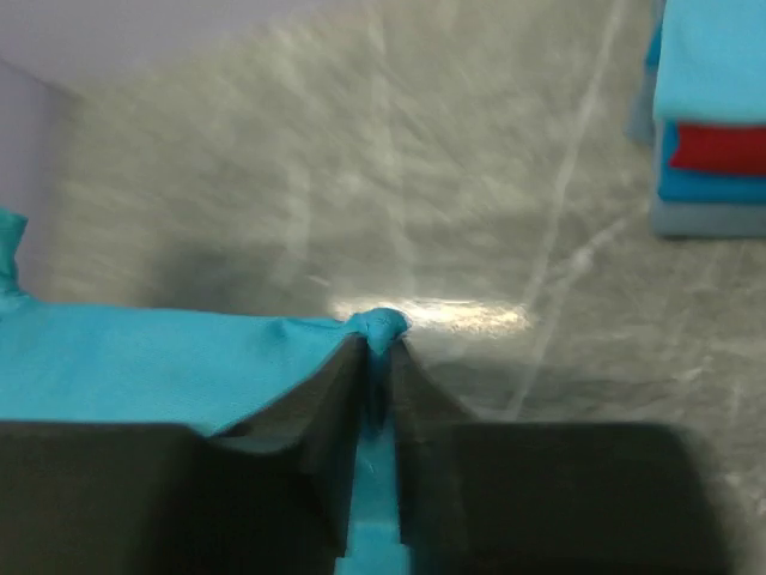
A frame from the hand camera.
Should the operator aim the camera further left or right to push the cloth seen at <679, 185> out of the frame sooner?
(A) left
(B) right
A
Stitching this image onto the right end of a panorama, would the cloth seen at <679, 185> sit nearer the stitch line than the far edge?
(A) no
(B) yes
A
